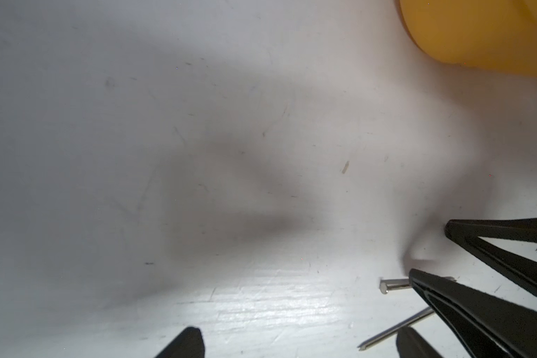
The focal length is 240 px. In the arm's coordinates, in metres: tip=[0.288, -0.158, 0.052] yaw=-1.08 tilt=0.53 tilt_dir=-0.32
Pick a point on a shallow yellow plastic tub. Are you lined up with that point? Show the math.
Shallow yellow plastic tub: at (521, 36)
Spot straight below the gripper: (274, 291)
Offset right in the picture: about 0.102 m
Offset up in the picture: about 0.119 m
Picture right, in the arm's axes = (cos(yaw), sin(yaw)) = (cos(-1.08), sin(-1.08)) = (0.471, -0.882)
Picture up, in the arm's axes = (-sin(yaw), cos(yaw)) = (0.882, 0.471)
Move = offset right * picture right + offset up * picture up = 0.102 * (0.471, -0.882) + 0.119 * (0.882, 0.471) = (0.153, -0.034) m
New position = tip + move = (0.288, -0.158) + (0.153, -0.034) = (0.441, -0.192) m
Distance to move = sqrt(0.153^2 + (-0.034)^2) = 0.157 m
Lined up (within 0.02 m)? 0.157 >= 0.02, so no
